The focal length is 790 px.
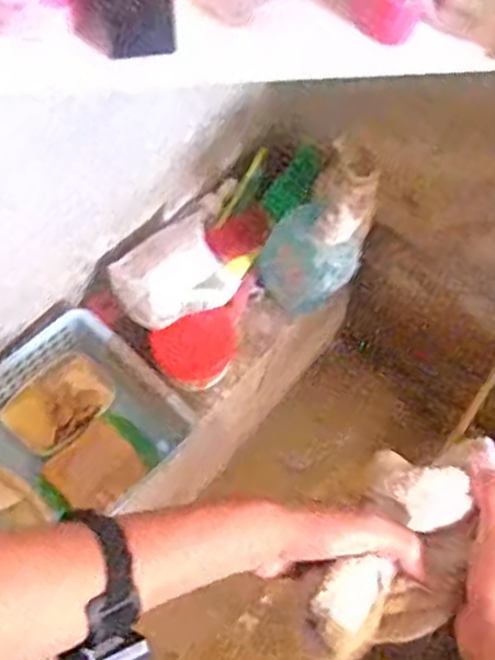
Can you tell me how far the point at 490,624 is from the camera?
465mm

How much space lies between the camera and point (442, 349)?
2.922 feet

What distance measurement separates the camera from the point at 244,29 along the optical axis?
48.6 cm

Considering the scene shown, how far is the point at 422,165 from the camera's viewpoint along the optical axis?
822 mm

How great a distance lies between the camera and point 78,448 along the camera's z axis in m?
0.73

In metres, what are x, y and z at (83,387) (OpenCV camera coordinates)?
(-0.157, 0.057, 0.753)

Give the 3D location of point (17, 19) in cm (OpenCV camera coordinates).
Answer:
(-12.6, -16.6, 45.5)

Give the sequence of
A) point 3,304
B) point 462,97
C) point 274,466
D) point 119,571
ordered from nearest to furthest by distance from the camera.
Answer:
point 119,571 → point 3,304 → point 462,97 → point 274,466

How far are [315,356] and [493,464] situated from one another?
45.2cm

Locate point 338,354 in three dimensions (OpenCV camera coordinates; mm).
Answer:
(111, 34, 978)

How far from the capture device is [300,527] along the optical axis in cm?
51.0

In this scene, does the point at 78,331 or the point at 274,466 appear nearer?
the point at 78,331

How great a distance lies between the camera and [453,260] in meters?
0.85

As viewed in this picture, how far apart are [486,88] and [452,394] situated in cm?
31.9

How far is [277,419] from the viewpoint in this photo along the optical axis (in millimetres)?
1005

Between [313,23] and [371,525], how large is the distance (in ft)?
1.02

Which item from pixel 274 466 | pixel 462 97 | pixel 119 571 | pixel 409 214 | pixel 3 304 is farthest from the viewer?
pixel 274 466

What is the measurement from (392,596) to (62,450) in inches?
13.87

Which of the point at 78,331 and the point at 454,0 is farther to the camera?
the point at 78,331

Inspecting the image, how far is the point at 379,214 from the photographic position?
86.3 centimetres

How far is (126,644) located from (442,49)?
1.299ft

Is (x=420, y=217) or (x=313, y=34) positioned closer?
(x=313, y=34)

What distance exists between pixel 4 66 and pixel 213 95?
0.29 meters
